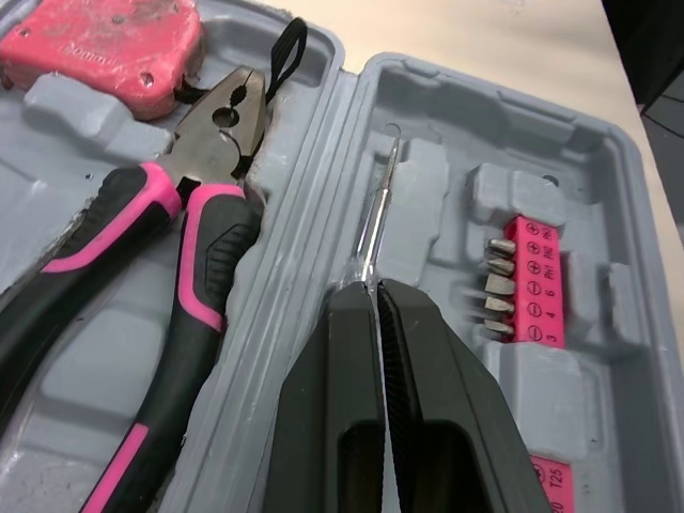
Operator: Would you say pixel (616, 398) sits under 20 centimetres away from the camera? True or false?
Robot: true
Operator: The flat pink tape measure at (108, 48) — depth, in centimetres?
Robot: Estimated at 14.6 centimetres.
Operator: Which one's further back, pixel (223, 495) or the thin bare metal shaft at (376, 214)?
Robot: That's the thin bare metal shaft at (376, 214).
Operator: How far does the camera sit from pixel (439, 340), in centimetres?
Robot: It's 7.1 centimetres away.
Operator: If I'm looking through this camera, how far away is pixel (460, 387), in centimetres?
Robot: Roughly 6.3 centimetres from the viewpoint.
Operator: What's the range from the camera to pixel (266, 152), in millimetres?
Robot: I'd estimate 144 millimetres.
